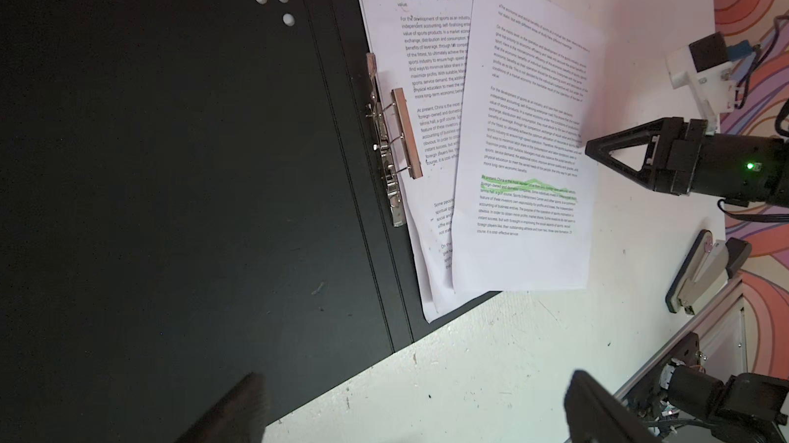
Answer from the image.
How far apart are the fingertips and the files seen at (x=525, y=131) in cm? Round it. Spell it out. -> thirty-two centimetres
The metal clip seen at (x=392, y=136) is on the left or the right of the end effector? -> left
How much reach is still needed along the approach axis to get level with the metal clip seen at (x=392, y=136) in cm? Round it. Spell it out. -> twenty-two centimetres
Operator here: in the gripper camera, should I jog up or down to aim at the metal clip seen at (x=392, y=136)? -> up
